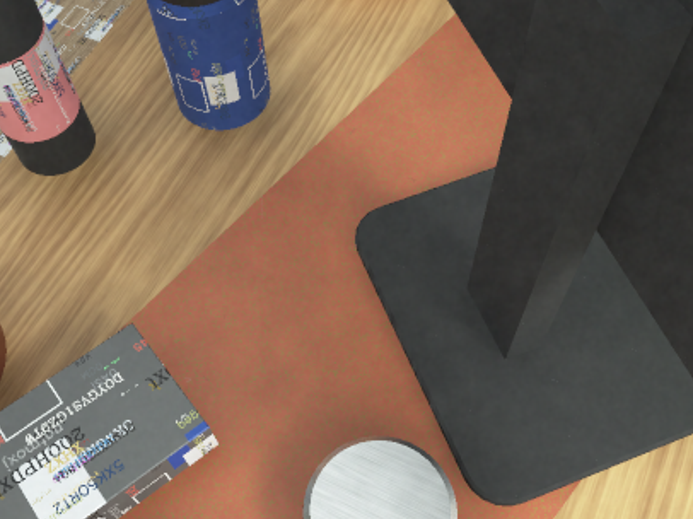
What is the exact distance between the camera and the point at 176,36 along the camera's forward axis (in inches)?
20.97

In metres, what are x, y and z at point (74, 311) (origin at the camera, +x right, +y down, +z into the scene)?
(-0.185, 0.036, 0.543)

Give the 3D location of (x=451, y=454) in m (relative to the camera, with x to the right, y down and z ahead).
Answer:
(0.063, 0.119, 0.488)

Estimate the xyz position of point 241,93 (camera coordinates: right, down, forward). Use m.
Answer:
(-0.076, -0.120, 0.585)

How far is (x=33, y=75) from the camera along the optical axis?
52.1 cm

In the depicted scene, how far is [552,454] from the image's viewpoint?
1.565 ft

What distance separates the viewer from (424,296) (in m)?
0.532

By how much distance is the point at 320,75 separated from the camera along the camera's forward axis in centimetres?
64.4

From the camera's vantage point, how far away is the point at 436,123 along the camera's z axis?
616 mm

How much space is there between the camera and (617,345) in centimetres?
51.2

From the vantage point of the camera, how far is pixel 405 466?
450mm

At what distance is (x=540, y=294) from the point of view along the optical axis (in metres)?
0.436
